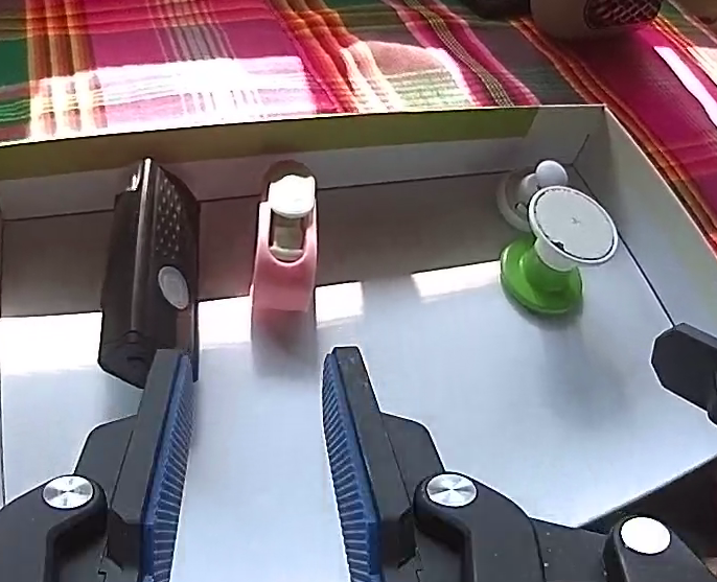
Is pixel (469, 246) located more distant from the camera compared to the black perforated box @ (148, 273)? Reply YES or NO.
YES
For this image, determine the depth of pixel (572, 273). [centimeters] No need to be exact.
approx. 23 cm
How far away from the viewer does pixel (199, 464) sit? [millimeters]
approx. 167 mm
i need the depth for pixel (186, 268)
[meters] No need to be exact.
approx. 0.18 m
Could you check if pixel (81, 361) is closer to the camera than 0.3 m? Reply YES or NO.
YES
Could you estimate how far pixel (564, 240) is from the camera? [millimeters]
approx. 202 mm
